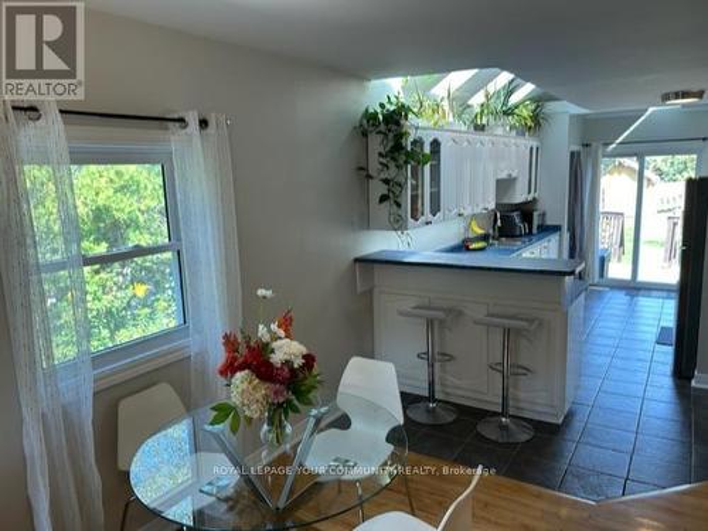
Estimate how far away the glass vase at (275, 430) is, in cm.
197.0
